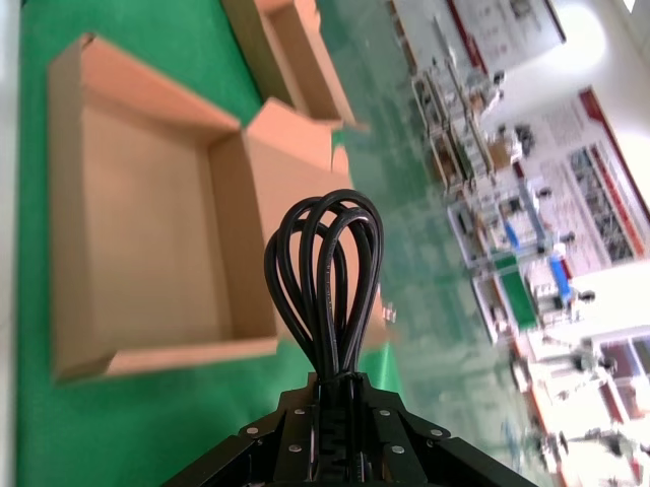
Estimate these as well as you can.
depth at the spot at pixel 514,411 = 16.4 ft
the spot at pixel 103,446 compared to the spot at pixel 474,246, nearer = the spot at pixel 103,446
the spot at pixel 251,322 depth from viewpoint = 1.3 ft
line length the spot at pixel 474,246 to the spot at pixel 93,332 = 19.0 ft
est. distance the spot at pixel 251,322 to the spot at pixel 527,360 = 18.9 ft
